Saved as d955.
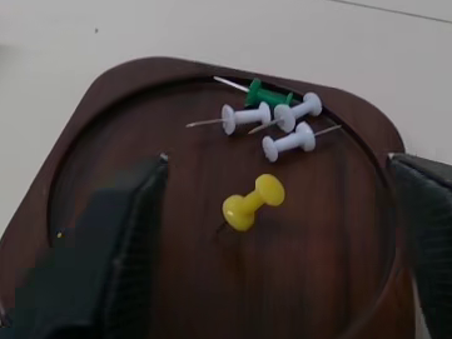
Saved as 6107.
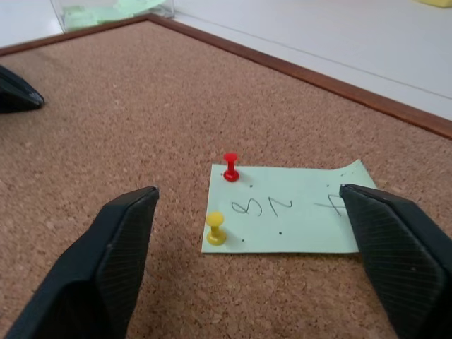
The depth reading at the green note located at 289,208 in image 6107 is 0.121m.
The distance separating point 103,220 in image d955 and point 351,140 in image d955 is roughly 0.115m.
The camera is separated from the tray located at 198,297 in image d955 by 0.133m.
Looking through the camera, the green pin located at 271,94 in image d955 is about 0.175m away.
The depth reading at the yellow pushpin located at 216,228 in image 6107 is 0.104m.
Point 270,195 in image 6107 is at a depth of 0.127m.
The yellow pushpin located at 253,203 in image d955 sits 0.140m from the camera.
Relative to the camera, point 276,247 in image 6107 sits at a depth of 0.107m.
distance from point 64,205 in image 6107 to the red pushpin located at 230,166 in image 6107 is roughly 0.076m
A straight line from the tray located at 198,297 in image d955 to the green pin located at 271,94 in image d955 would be 0.077m long.
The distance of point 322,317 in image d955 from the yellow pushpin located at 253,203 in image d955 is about 0.035m.
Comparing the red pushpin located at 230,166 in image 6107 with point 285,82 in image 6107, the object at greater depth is point 285,82 in image 6107.
